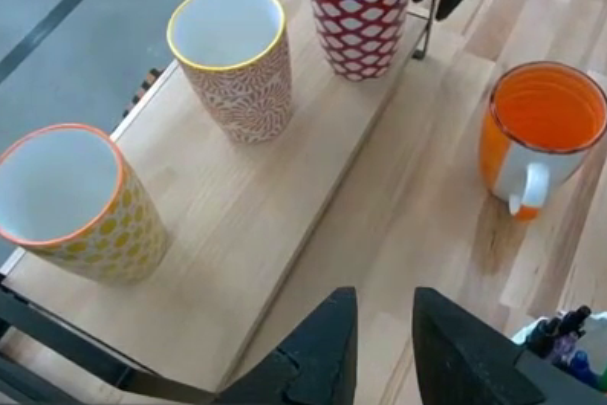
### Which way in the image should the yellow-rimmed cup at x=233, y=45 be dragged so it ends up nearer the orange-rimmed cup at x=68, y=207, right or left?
left

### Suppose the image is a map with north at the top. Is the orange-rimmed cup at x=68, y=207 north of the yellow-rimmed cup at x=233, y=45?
no

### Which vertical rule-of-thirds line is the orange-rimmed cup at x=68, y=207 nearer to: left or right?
left

